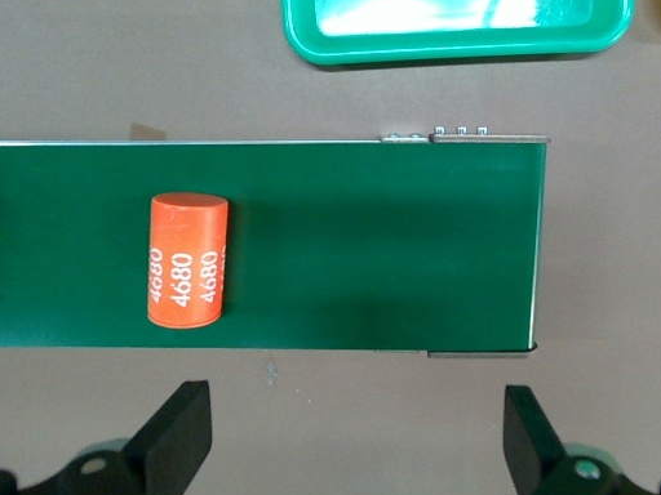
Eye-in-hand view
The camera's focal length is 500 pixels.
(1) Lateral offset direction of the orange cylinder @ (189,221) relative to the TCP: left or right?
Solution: Left.
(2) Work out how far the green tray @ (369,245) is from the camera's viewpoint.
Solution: 34.7 cm or so.
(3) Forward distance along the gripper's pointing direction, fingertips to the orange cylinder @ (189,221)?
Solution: 15.4 cm more.
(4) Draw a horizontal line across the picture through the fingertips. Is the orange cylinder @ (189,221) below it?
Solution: No.
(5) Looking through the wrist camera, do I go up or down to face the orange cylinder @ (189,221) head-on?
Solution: Move the hand up.
